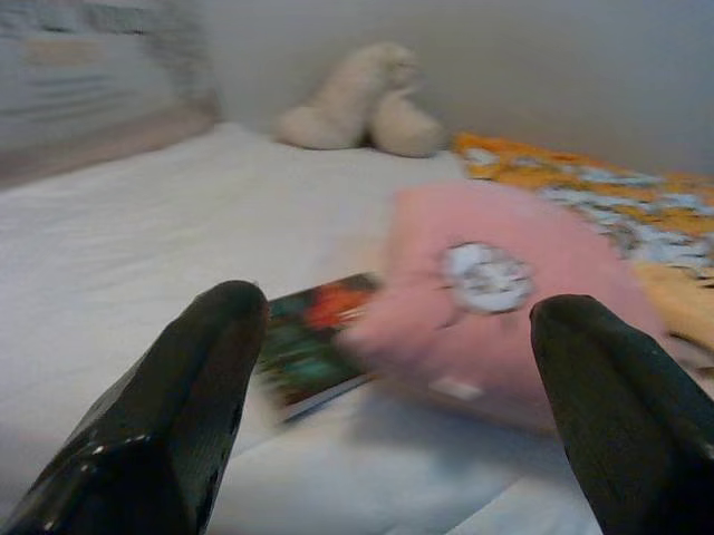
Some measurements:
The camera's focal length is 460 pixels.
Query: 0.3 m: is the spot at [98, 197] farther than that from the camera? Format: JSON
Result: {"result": true}
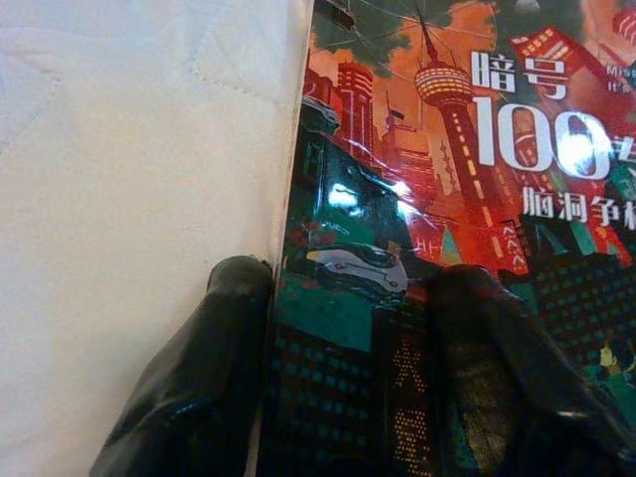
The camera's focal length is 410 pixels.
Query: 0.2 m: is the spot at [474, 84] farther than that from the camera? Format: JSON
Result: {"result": false}
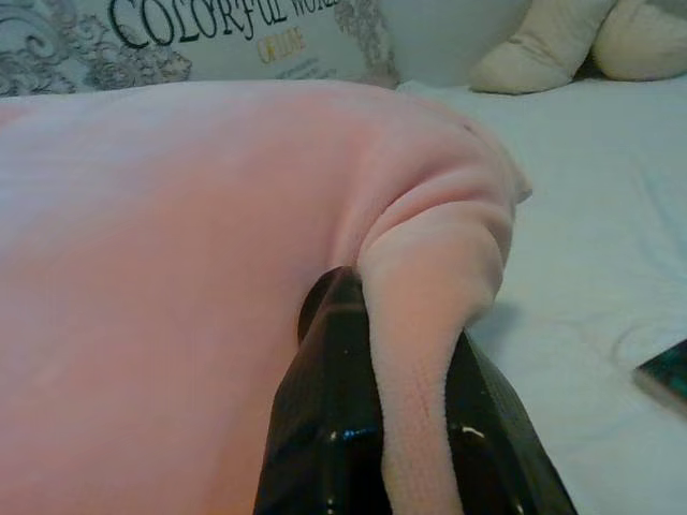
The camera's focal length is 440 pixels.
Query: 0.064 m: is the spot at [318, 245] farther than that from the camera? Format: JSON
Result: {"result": true}
